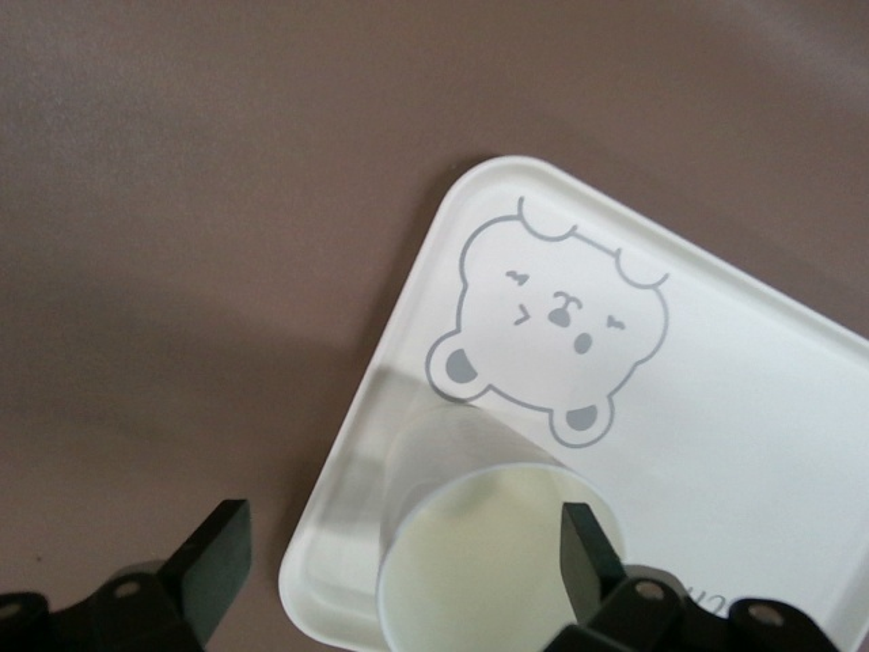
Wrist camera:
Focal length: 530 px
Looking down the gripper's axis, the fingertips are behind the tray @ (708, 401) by 9.0cm.
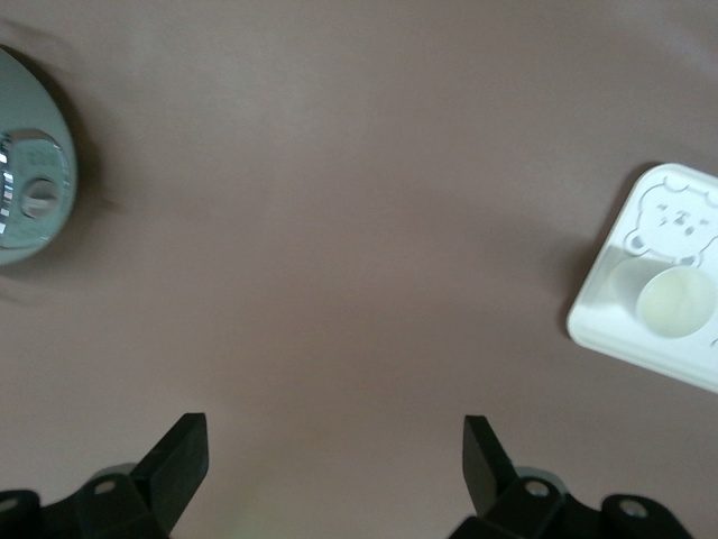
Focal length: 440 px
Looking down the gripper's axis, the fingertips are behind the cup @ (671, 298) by 25.9cm.
